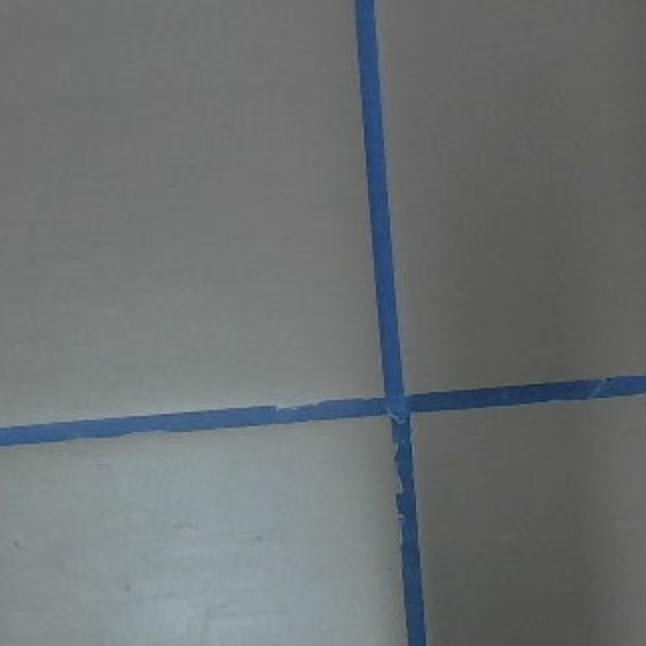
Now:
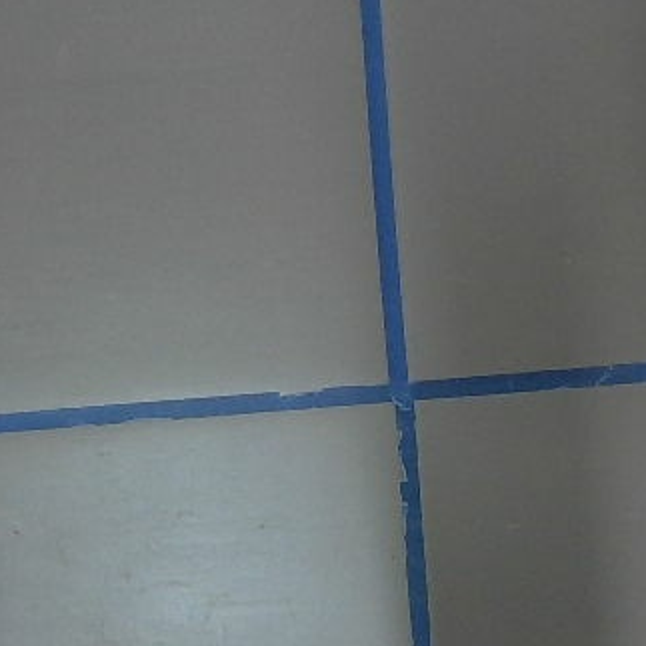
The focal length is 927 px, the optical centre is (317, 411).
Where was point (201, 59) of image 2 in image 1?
[199, 78]
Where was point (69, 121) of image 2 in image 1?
[69, 138]
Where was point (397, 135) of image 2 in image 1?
[392, 152]
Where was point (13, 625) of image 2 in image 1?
[13, 636]
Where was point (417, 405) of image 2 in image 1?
[412, 417]
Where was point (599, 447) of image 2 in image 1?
[592, 458]
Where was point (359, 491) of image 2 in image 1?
[355, 502]
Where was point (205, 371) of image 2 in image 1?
[203, 384]
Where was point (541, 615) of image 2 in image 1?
[536, 625]
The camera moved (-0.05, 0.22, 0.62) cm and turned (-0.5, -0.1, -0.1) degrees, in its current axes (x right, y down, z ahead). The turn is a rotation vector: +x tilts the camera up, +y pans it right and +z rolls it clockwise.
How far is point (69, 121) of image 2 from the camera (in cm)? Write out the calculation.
In image 1: (69, 138)
Lens distortion: small
Corrected for the turn = (69, 138) rotated by (0.5, 0.1, 0.1) degrees = (71, 129)
Shift in y = 129 - 121 = 8 px, too small to triangulate
Depth by eye ~ 47.5 cm
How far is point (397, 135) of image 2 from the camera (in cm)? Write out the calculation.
In image 1: (392, 152)
Lens distortion: small
Corrected for the turn = (392, 152) rotated by (0.5, 0.1, 0.1) degrees = (394, 143)
Shift in y = 143 - 135 = 8 px, too small to triangulate
Depth by eye ~ 46.9 cm
